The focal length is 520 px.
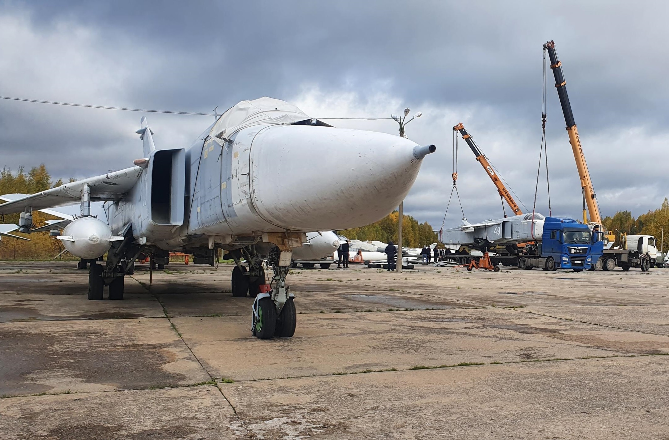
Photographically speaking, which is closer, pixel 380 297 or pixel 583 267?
pixel 380 297

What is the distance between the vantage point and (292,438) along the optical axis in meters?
2.64

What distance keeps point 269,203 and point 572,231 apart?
87.5 ft

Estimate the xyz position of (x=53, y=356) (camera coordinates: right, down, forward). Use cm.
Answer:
(-253, 123, 468)

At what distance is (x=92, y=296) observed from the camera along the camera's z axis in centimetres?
970

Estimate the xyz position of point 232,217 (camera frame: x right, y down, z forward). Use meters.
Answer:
(-1.07, -0.03, 5.50)

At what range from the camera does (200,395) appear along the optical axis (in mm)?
3432

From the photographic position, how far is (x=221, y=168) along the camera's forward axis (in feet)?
19.2

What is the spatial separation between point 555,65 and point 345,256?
1743 cm

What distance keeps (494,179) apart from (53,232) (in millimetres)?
32049

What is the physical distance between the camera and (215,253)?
10547 millimetres

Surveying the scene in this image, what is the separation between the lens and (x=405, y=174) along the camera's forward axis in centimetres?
405

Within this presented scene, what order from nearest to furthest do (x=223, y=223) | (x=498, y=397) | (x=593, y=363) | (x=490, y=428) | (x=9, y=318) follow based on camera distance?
(x=490, y=428)
(x=498, y=397)
(x=593, y=363)
(x=223, y=223)
(x=9, y=318)

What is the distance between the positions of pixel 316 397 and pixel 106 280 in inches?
296

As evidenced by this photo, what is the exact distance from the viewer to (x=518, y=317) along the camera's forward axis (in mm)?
8031

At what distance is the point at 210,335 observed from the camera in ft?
19.4

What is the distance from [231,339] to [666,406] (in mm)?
4012

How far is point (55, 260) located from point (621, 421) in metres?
37.2

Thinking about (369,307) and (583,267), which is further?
(583,267)

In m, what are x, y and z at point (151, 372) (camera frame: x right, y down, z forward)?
(-1.44, 1.20, 4.07)

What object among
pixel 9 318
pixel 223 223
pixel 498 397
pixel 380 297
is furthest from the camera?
pixel 380 297

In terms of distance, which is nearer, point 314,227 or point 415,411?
point 415,411

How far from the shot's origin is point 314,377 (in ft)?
13.1
